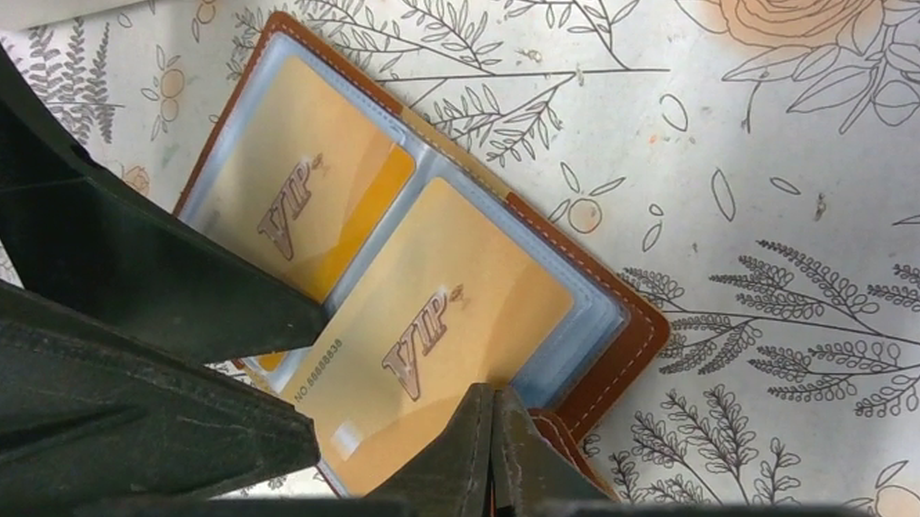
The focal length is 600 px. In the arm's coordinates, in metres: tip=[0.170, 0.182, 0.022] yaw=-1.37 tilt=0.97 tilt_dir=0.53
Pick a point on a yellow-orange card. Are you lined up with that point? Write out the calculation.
Yellow-orange card: at (313, 174)
Going straight down, the gripper lands at: (522, 394)
Error right in the picture ~ -0.064 m
Error up in the picture ~ 0.066 m
Picture right, in the arm's axes = (cos(yaw), sin(yaw)) = (cos(-1.37), sin(-1.37)) = (0.199, -0.980)
Picture up, in the arm's axes = (-sin(yaw), cos(yaw)) = (0.980, 0.199)
Move = error right * picture right + error up * picture up = -0.064 * (0.199, -0.980) + 0.066 * (0.980, 0.199) = (0.052, 0.076) m
Goal = tip + move = (0.170, 0.182) + (0.052, 0.076) = (0.222, 0.258) m
Distance to move = sqrt(0.052**2 + 0.076**2) = 0.092 m
Lined up (within 0.02 m)? 0.092 >= 0.02, so no
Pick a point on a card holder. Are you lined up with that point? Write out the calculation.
Card holder: at (317, 137)
Going straight down, the gripper lands at: (522, 394)
Error right in the picture ~ -0.063 m
Error up in the picture ~ 0.078 m
Picture right, in the arm's axes = (cos(yaw), sin(yaw)) = (cos(-1.37), sin(-1.37)) = (0.199, -0.980)
Picture up, in the arm's axes = (-sin(yaw), cos(yaw)) = (0.980, 0.199)
Move = error right * picture right + error up * picture up = -0.063 * (0.199, -0.980) + 0.078 * (0.980, 0.199) = (0.064, 0.077) m
Goal = tip + move = (0.170, 0.182) + (0.064, 0.077) = (0.234, 0.259) m
Distance to move = sqrt(0.064**2 + 0.077**2) = 0.100 m
Lined up (within 0.02 m)? 0.100 >= 0.02, so no
